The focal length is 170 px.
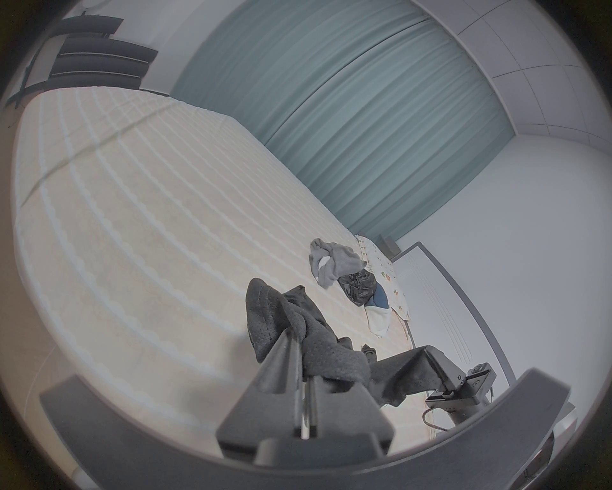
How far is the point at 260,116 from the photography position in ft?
4.322

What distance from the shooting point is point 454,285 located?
2.752 feet

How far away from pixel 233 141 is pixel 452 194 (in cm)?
210.2

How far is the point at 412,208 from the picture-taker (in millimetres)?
1556

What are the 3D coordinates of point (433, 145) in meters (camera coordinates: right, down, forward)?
(1.263, -0.977, 1.203)

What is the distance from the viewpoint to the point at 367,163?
4.620 feet

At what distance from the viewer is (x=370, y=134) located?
1278mm

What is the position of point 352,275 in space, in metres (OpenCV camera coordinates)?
(0.189, 0.123, 0.648)

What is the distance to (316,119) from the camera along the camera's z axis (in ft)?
4.217

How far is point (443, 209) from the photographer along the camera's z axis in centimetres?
141.2

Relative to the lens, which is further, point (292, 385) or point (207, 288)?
point (207, 288)

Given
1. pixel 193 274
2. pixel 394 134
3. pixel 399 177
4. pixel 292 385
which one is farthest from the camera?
pixel 399 177

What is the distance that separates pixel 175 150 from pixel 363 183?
4.974 feet

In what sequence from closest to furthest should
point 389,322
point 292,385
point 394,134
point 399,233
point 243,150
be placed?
point 292,385, point 389,322, point 243,150, point 394,134, point 399,233

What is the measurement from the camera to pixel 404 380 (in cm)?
14.7

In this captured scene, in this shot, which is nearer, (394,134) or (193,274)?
(193,274)

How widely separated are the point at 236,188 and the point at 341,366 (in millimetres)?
558

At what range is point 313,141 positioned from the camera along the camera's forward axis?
138.2 centimetres

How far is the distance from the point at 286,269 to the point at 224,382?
12.21 inches

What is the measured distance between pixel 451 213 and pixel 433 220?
211 mm

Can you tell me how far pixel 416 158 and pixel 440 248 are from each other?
883 mm

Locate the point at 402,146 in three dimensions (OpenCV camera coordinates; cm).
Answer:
(91.5, -93.1, 127.6)

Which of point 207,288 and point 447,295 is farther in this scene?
point 447,295
